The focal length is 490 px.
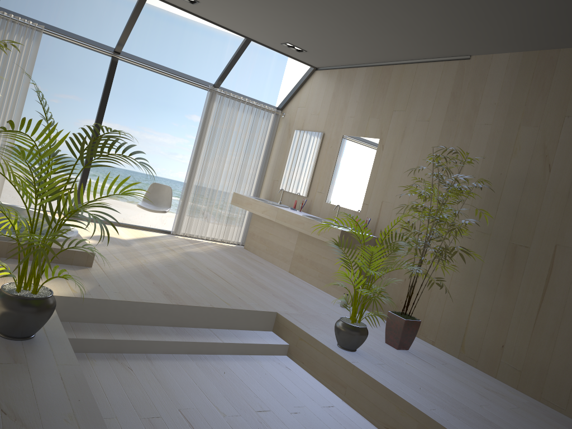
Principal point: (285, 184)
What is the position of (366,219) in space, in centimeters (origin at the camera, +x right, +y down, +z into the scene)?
(87, 37, 536)

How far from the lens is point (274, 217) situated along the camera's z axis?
606 centimetres

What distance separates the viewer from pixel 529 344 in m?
3.82

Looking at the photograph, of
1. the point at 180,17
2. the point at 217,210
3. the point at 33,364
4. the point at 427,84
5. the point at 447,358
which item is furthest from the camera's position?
the point at 180,17

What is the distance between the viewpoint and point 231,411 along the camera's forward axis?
9.41ft

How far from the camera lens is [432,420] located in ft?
9.35

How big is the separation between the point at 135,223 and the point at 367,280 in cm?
1265

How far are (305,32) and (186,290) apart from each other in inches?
120

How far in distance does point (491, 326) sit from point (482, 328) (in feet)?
0.26

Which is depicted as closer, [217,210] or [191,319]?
[191,319]

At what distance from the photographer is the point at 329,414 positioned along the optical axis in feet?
10.4

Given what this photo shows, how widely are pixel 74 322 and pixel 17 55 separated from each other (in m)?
3.48

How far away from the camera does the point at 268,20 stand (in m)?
5.38

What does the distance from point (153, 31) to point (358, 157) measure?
1239 cm

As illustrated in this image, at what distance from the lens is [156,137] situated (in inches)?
649

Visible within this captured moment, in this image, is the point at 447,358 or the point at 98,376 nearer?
the point at 98,376

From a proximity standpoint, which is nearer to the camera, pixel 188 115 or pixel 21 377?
pixel 21 377

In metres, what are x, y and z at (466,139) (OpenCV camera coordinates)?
(1.71, -0.42, 4.68)

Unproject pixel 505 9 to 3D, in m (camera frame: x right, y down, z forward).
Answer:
(1.62, -1.30, 3.66)

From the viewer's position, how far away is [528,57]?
434cm

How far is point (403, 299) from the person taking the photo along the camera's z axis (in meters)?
4.89

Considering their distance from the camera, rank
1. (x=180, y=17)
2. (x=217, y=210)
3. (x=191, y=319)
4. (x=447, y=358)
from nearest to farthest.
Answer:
(x=191, y=319) → (x=447, y=358) → (x=217, y=210) → (x=180, y=17)

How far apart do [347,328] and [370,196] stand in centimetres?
219
